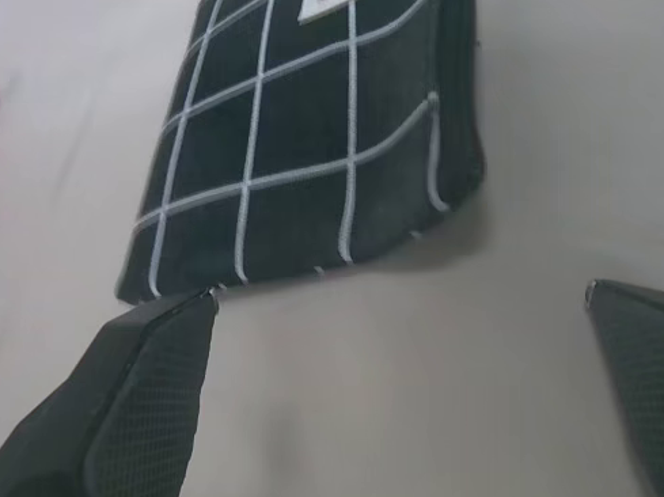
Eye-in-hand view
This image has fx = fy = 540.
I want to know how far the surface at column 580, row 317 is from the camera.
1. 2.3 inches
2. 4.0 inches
2
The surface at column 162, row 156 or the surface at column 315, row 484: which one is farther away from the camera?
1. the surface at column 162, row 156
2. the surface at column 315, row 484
1
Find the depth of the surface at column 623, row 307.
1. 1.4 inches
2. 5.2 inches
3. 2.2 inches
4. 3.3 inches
4
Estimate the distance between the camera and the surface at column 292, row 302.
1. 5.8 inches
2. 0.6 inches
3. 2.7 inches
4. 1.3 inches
1
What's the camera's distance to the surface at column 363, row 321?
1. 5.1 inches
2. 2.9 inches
1
